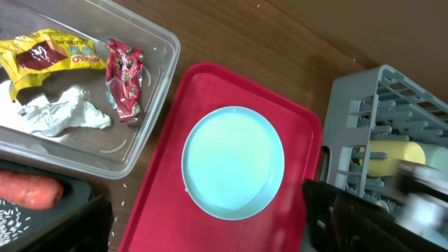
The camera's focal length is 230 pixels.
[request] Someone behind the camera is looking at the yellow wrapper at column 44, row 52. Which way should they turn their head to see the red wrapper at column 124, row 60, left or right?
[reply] Right.
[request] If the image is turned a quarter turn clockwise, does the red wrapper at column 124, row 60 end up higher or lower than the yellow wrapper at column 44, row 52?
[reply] Lower.
